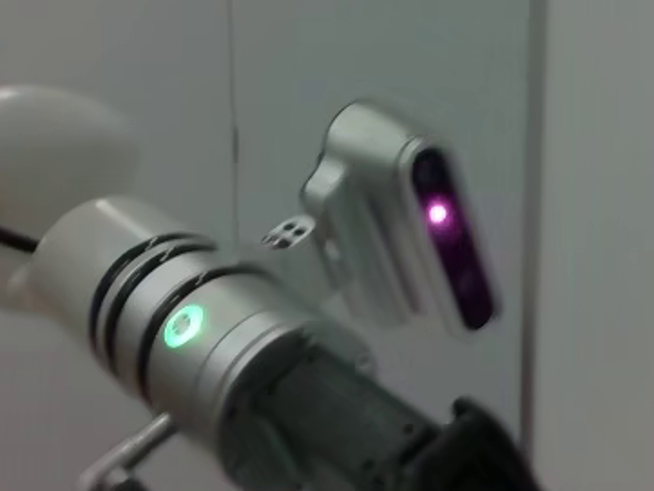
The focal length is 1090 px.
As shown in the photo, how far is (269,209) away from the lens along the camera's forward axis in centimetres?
139.1

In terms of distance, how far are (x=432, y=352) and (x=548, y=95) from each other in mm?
388

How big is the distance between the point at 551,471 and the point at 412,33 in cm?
55.1

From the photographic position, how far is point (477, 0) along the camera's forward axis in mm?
1300

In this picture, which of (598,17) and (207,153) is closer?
(598,17)

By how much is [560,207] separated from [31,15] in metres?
0.67

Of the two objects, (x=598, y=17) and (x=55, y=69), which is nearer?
(x=598, y=17)

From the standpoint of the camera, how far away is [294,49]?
1335 millimetres

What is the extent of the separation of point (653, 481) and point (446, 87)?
22.07 inches

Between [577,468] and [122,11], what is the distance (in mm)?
750

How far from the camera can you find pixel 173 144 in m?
1.38

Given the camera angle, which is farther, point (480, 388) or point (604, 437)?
point (480, 388)

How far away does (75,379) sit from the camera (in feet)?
4.78

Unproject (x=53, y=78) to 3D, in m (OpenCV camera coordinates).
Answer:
(-0.328, -0.202, 1.363)

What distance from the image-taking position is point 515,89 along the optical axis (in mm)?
1329

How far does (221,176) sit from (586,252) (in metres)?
0.49

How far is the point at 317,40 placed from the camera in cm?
133.0

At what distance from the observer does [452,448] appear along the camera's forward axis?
285mm

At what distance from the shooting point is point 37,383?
57.55 inches

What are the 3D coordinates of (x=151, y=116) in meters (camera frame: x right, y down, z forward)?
(-0.214, -0.158, 1.369)

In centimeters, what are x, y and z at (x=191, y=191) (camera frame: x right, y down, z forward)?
(-16.9, -6.8, 139.1)
